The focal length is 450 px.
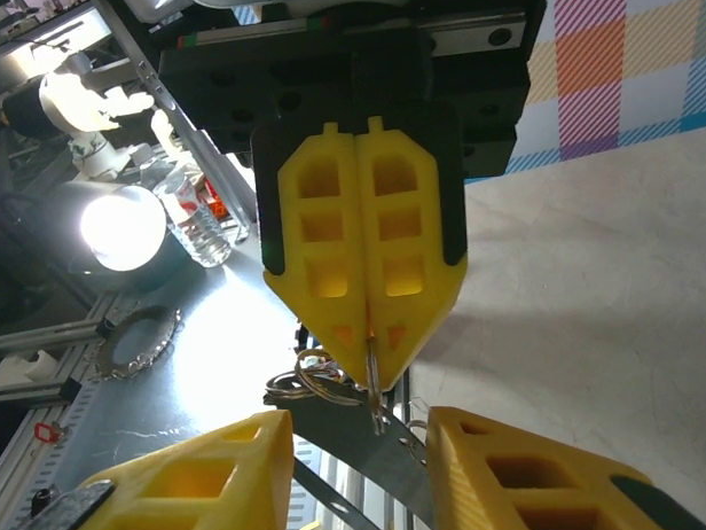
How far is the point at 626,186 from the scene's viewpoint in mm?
602

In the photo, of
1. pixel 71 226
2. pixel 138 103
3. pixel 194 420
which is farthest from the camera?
pixel 138 103

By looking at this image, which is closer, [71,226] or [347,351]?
[347,351]

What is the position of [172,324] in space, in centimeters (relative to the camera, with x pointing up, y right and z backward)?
(-9.3, -28.4, -70.7)

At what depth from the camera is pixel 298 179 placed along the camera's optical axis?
0.110 meters

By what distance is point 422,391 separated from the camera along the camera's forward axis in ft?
1.604

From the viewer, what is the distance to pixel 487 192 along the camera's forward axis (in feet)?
2.259

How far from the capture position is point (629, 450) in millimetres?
385

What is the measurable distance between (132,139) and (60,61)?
0.401 m

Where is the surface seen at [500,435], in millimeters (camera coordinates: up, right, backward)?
(-29, 25, -77)

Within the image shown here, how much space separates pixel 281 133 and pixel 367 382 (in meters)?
0.065

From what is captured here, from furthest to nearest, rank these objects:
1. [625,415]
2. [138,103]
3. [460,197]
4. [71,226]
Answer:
[138,103]
[71,226]
[625,415]
[460,197]

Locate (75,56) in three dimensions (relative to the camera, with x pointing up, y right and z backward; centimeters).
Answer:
(38.1, -50.9, -81.4)

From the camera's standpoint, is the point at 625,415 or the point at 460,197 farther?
the point at 625,415

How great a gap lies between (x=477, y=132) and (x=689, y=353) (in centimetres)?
41.2

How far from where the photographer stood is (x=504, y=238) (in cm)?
61.0

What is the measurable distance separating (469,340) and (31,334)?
0.760 metres

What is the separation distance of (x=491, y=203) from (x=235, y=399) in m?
0.451

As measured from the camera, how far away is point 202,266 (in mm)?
804

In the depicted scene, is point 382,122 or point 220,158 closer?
point 382,122

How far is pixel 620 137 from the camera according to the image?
71.3cm

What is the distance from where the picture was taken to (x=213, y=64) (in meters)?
0.113

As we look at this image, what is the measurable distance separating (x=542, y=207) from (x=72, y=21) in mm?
845
